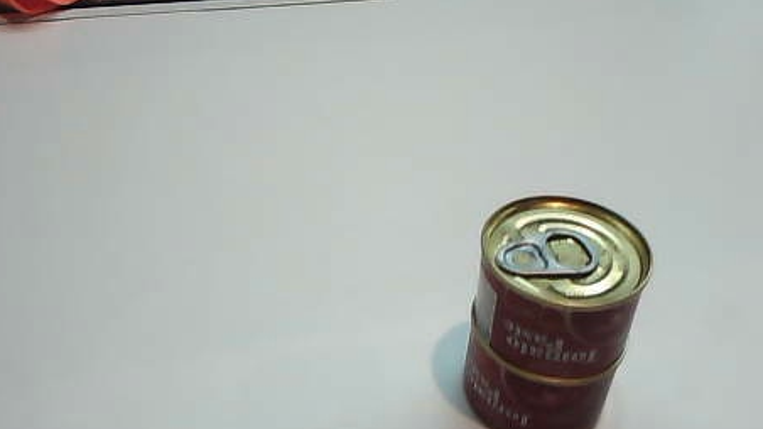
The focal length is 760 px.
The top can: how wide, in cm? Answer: 5.3 centimeters
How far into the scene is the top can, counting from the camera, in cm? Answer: 24.8 centimeters
